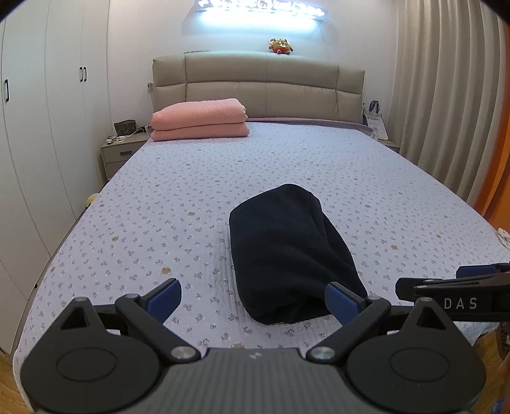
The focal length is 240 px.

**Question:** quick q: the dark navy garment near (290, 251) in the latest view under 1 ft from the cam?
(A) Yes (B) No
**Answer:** B

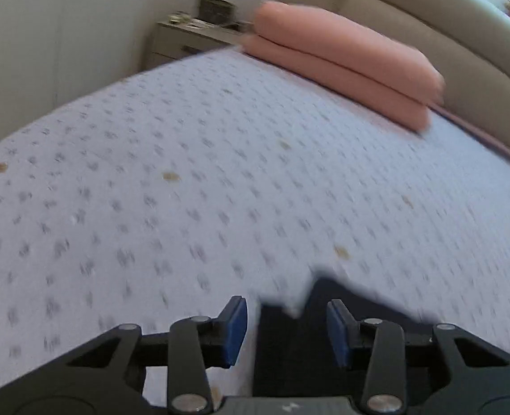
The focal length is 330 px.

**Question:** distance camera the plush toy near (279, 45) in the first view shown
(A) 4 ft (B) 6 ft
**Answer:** B

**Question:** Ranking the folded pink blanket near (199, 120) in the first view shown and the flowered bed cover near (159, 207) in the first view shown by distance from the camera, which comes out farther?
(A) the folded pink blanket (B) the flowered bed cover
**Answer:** A

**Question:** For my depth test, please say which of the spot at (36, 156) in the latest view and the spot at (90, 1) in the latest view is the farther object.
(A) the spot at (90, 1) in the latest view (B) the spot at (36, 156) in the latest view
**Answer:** A

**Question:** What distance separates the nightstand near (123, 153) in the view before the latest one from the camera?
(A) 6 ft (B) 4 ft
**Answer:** A

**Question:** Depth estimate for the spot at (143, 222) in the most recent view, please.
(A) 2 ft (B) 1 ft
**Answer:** B

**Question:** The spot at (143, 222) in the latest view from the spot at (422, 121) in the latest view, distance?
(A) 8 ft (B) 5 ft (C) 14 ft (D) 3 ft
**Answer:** D

